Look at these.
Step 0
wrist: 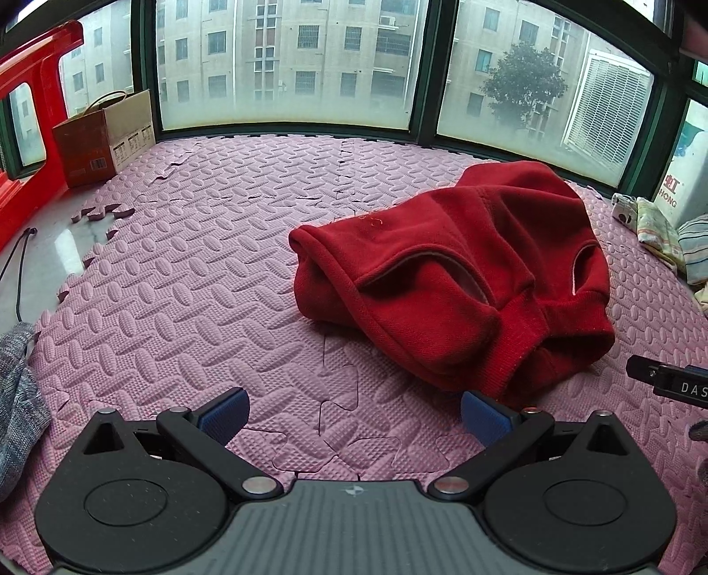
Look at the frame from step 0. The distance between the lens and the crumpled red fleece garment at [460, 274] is 7.6 inches.
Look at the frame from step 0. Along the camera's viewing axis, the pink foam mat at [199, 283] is 10.3 inches out.
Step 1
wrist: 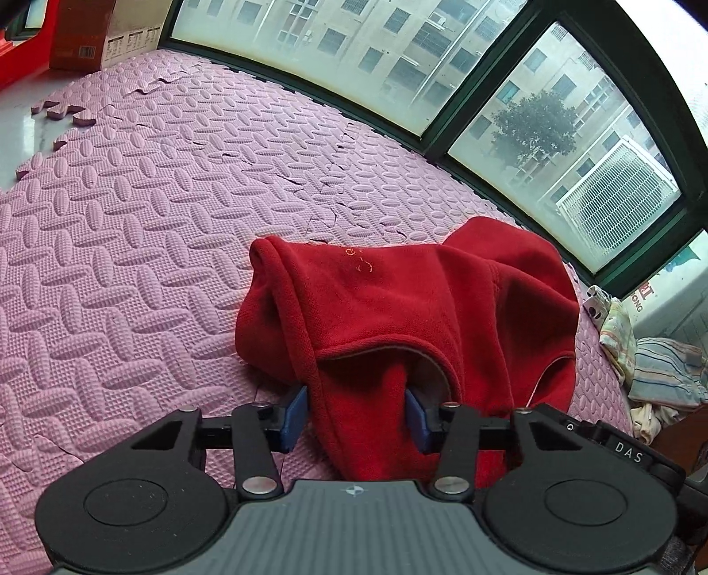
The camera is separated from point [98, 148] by 8.2 inches.
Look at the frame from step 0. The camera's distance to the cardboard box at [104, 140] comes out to 15.4 inches.
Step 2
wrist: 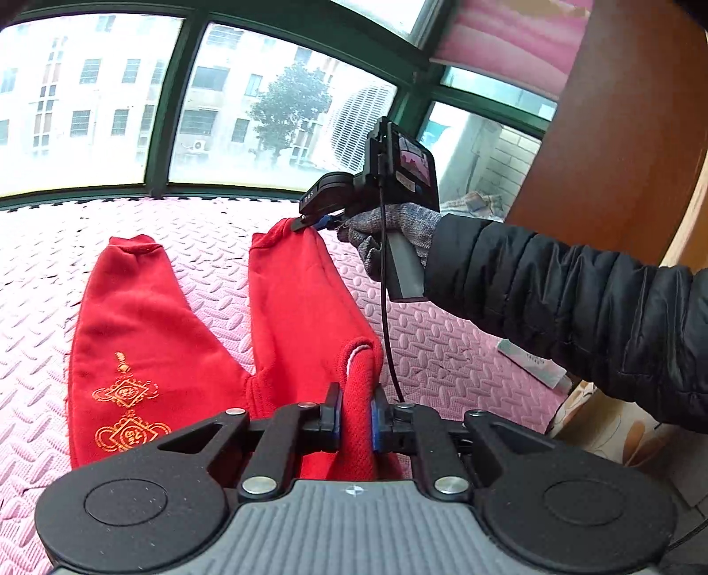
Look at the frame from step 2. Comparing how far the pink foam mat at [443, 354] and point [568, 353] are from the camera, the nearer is point [568, 353].
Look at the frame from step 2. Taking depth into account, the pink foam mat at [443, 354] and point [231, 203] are 21.4 inches apart.
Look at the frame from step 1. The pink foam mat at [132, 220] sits 7.5 inches from the camera.
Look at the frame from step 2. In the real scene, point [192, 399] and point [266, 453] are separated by 8.4 inches, point to point.
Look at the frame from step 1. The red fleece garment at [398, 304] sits 6.8 inches from the camera.
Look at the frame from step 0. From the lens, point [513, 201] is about 9.9 inches away.
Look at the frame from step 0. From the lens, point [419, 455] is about 6.9 inches away.
